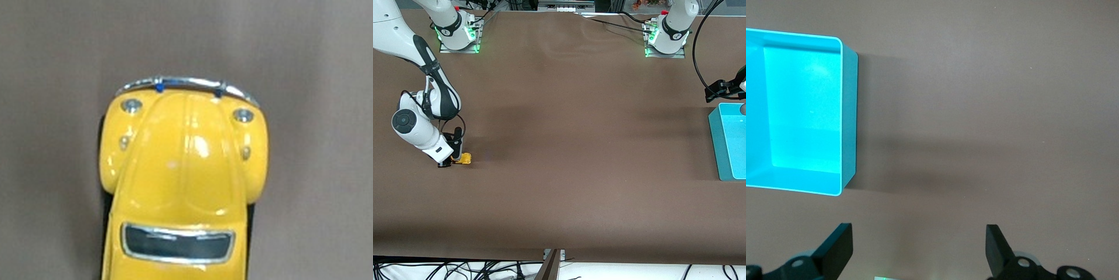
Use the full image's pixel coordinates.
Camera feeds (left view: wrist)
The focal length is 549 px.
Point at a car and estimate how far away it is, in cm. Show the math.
Location: (178, 252)
Edge pixels: (103, 257), (248, 258)
Span in pixels = √((248 − 103)² + (258 − 257)²) = 145 px
True span ≈ 3.8 cm
Depth = focal length × true span ÷ span in pixels = 549 × 3.8 ÷ 145 = 14.4 cm
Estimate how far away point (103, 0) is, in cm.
16.2
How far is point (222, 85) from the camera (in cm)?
16.5
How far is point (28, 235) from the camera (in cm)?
17.2
